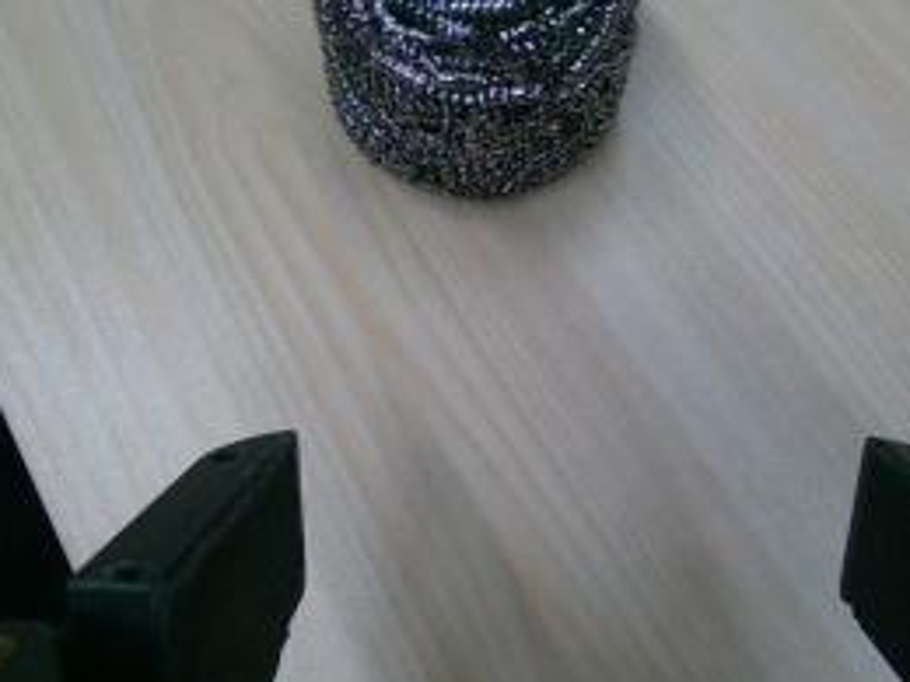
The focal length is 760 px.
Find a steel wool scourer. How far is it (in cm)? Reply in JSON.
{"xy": [481, 89], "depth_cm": 11.9}
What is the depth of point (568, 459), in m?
0.138
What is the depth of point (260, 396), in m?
0.143
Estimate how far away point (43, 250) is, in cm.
15.2
